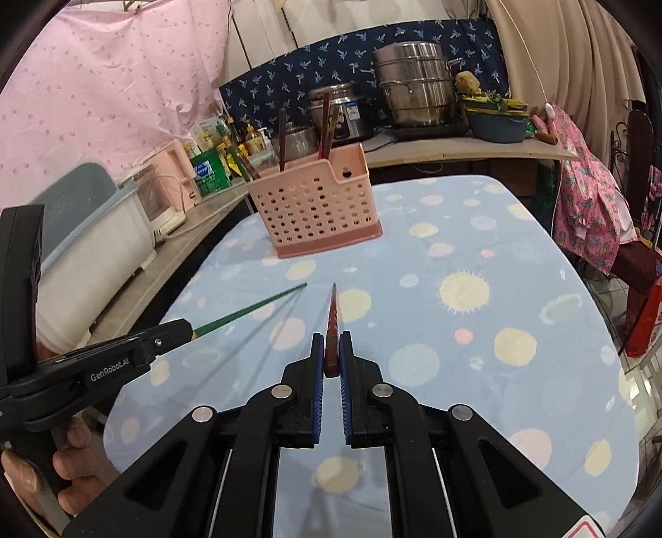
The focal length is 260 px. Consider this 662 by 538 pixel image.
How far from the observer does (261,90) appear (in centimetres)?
102.4

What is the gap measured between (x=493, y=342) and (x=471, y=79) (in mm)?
998

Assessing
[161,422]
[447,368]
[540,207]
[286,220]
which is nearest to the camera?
[447,368]

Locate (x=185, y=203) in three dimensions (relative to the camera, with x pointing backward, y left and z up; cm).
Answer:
(-73.4, 49.5, 25.0)

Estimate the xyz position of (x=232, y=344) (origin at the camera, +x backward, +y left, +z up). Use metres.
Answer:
(-0.314, 0.132, -0.087)

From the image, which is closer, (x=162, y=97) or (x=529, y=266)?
(x=529, y=266)

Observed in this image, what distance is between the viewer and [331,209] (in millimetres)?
380

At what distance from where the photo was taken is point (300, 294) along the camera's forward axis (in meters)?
0.35

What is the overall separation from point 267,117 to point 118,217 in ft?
3.49

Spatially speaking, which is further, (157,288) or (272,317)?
(157,288)

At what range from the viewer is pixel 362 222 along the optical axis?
39.6 centimetres

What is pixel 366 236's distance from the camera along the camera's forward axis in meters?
0.41

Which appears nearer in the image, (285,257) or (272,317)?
(272,317)

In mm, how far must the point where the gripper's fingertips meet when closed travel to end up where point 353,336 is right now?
148

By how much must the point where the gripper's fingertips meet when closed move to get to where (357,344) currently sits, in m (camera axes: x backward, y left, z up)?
(-0.133, -0.025, -0.033)

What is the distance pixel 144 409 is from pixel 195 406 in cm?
10.7

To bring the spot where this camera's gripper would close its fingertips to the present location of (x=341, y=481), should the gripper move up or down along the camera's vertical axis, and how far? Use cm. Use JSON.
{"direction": "down", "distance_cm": 12.6}

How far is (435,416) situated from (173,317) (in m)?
0.47

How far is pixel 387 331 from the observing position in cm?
26.5

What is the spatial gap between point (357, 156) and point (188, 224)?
49.1 cm

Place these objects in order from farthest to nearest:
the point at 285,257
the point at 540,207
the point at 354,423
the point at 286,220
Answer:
the point at 540,207 → the point at 285,257 → the point at 286,220 → the point at 354,423

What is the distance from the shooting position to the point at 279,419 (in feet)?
0.22

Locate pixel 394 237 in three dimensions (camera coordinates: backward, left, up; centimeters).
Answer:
(-39.4, -9.7, 6.4)

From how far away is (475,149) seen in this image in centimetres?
58.4

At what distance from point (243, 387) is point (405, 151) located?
722mm

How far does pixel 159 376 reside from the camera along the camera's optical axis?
0.30m

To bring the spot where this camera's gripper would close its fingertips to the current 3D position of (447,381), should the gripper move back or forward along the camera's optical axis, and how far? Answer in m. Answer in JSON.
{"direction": "forward", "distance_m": 0.070}
